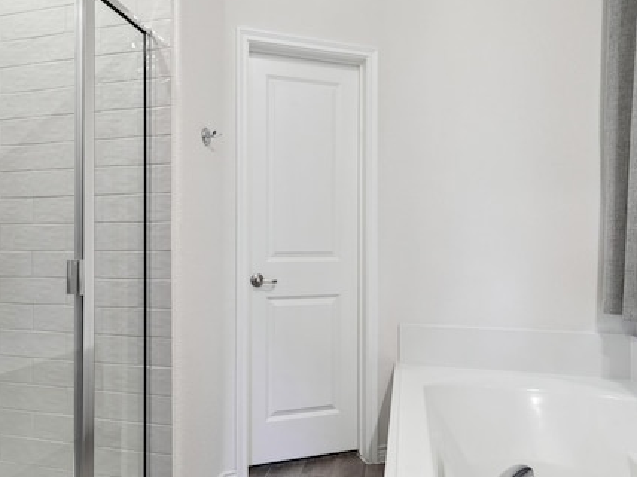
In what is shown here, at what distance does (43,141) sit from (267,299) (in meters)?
1.18

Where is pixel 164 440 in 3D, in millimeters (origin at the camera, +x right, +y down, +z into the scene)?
(-556, 728, 1689)

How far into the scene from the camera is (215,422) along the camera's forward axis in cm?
198

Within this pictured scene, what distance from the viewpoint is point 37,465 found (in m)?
1.51

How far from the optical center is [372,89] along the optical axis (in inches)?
91.4

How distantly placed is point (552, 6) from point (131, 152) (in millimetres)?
1934

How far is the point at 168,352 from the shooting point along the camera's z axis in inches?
66.6

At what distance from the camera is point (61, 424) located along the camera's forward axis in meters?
1.49

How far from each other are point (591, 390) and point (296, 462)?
1.35 metres

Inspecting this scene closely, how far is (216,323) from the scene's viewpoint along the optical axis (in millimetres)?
2008

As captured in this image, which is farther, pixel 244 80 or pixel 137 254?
pixel 244 80

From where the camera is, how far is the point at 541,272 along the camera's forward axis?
2.20 metres

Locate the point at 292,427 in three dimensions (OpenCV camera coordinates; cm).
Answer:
(-13, 93, 233)

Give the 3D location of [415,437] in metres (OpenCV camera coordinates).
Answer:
(0.29, 0.61, 1.46)

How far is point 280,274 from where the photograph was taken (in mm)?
2300

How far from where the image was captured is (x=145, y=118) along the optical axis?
5.55 feet

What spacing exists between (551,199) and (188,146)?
1606 mm

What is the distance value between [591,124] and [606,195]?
1.10 ft

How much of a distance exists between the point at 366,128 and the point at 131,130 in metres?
1.14

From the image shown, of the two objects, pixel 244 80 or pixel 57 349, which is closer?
pixel 57 349
